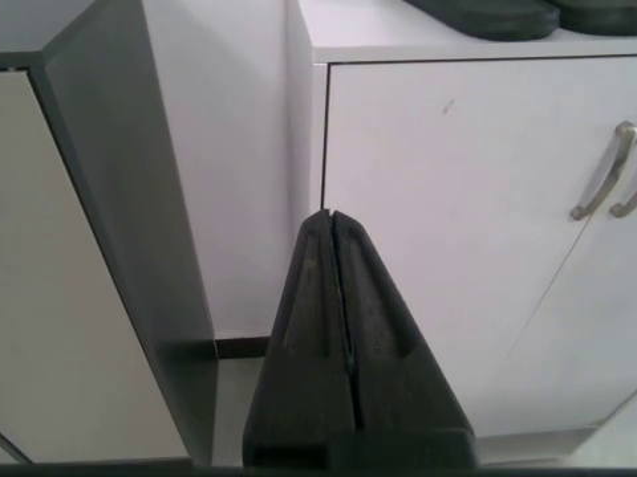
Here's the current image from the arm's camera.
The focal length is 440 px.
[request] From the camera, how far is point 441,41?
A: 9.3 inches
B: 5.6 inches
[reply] A
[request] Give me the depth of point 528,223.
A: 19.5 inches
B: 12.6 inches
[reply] B
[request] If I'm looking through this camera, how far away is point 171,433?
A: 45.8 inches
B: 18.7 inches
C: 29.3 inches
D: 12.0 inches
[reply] B
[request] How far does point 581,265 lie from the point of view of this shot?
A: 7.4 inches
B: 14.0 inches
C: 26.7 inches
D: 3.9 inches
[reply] B
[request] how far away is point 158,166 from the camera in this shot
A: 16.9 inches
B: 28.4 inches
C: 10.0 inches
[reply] A
